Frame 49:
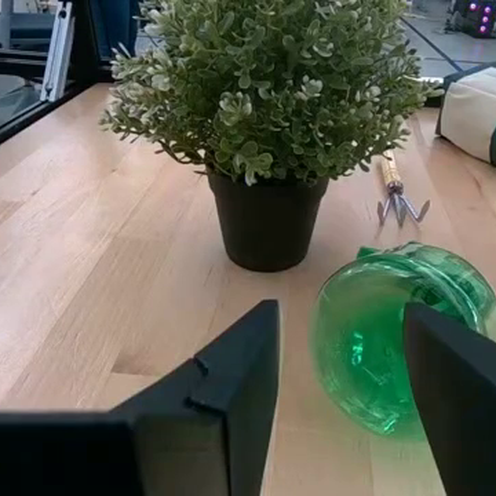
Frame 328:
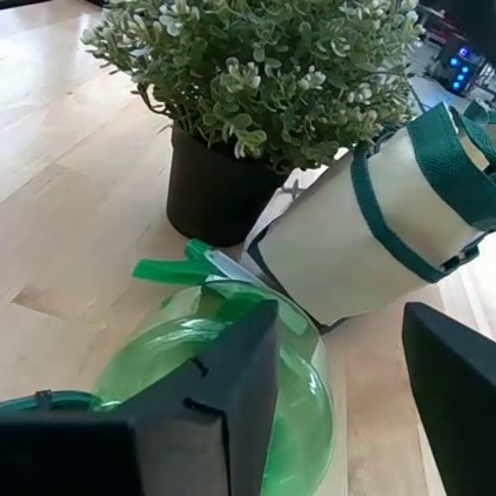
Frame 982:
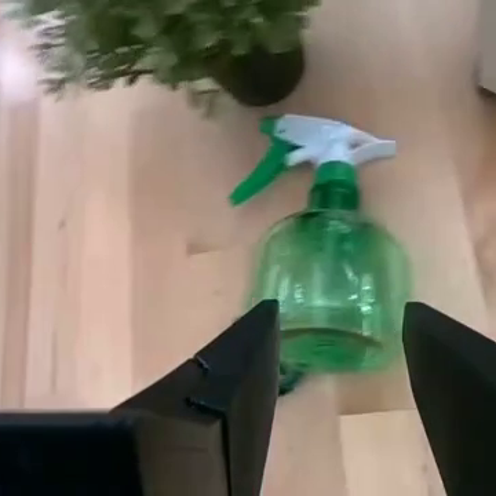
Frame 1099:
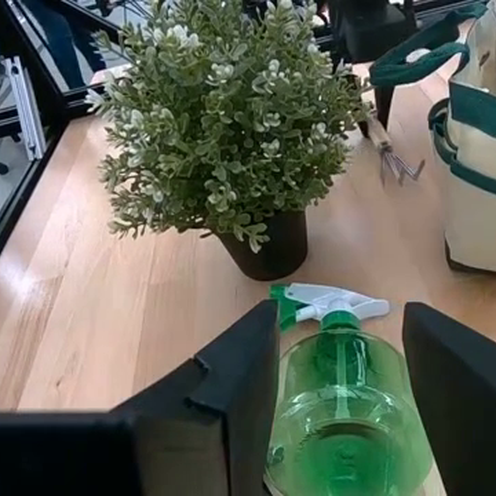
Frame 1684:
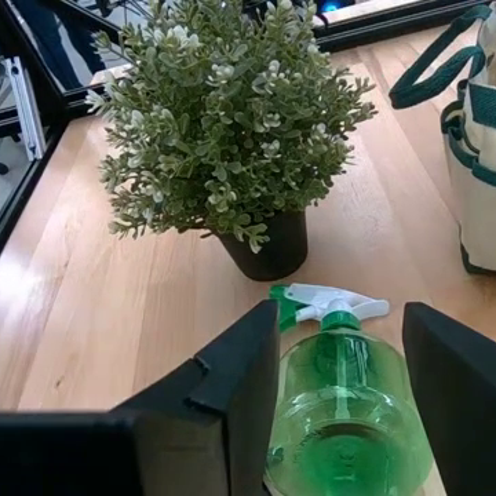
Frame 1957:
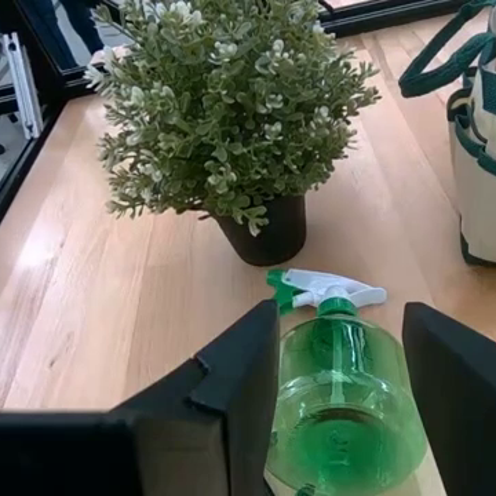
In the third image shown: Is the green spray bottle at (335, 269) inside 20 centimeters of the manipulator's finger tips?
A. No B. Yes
B

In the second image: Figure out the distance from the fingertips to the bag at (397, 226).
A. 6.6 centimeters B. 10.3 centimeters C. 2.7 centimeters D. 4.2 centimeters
B

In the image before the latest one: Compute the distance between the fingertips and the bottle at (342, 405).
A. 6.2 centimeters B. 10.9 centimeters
B

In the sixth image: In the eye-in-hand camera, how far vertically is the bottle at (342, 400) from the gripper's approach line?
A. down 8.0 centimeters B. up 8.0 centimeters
A

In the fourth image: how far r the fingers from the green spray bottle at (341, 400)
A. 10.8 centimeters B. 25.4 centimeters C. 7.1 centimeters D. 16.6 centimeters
A

